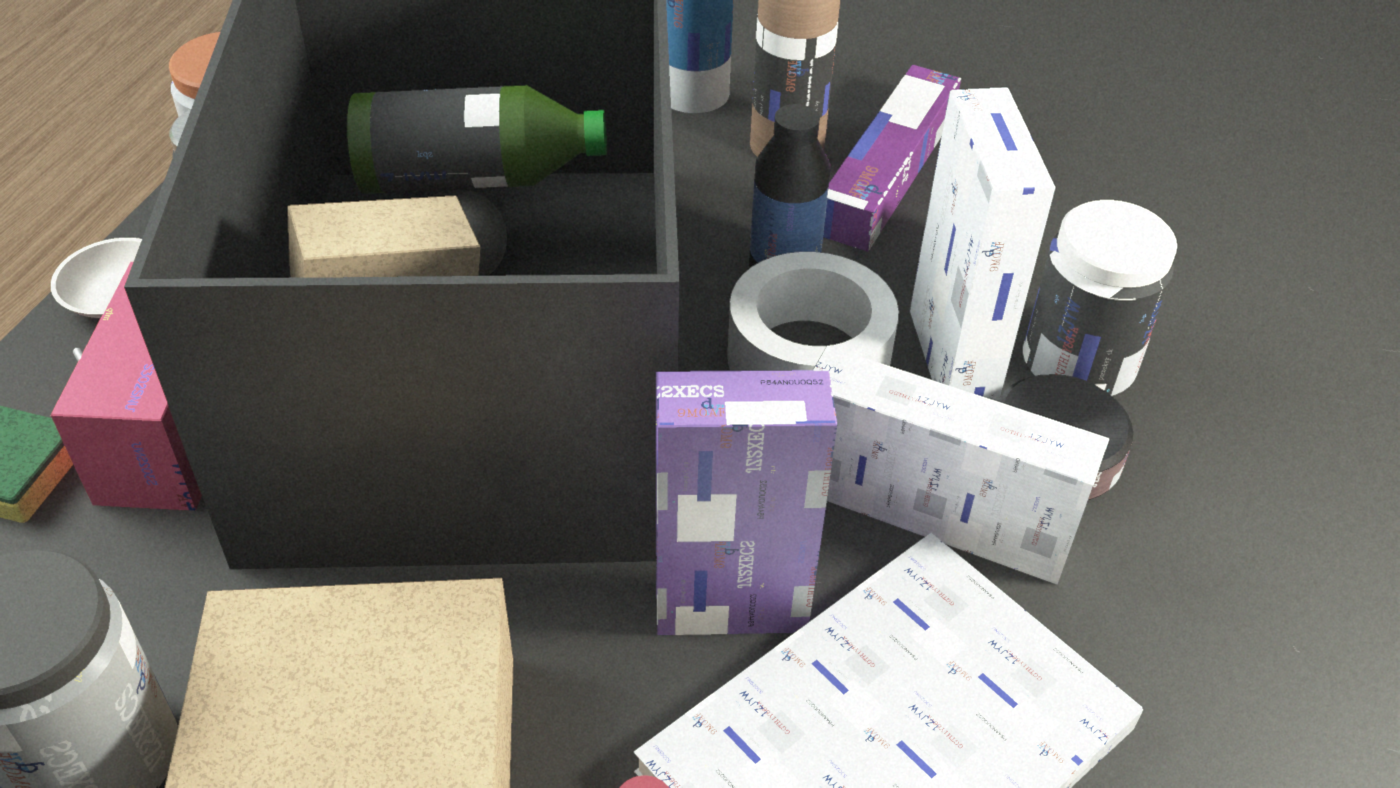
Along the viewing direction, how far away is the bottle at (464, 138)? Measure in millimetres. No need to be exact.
899
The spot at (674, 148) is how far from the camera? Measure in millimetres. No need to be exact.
1092
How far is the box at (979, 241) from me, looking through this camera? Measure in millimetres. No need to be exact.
793
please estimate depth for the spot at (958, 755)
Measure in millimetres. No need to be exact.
699
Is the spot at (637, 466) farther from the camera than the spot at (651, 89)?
nope
